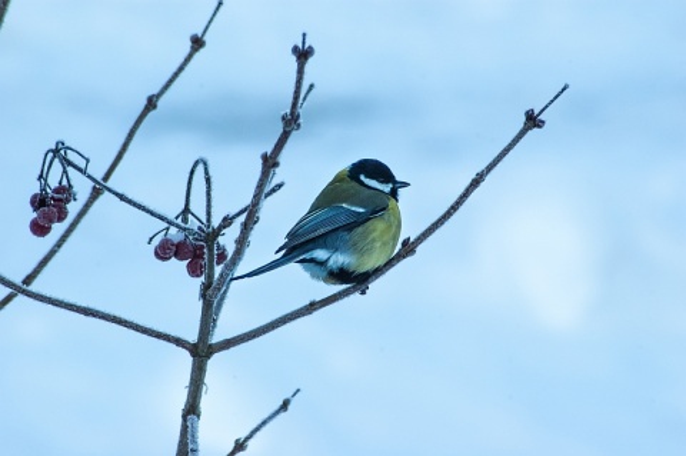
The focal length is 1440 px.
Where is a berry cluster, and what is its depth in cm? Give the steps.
Pixel: (187, 253)
Endpoints: (155, 246), (225, 260)
Size in pixels = √((225 − 155)² + (260 − 246)²) = 71 px
Actual size ≈ 4.4 cm
Distance from the camera = focal length × actual size / size in pixels = 1440 × 4.4 / 71 = 89.2 cm
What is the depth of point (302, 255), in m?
1.08
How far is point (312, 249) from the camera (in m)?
1.10
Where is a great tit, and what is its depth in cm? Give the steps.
Pixel: (346, 226)
Endpoints: (232, 279), (396, 179)
Size in pixels = √((396 − 232)² + (279 − 179)²) = 192 px
Actual size ≈ 15.2 cm
Distance from the camera = focal length × actual size / size in pixels = 1440 × 15.2 / 192 = 114.0 cm
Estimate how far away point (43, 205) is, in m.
0.91
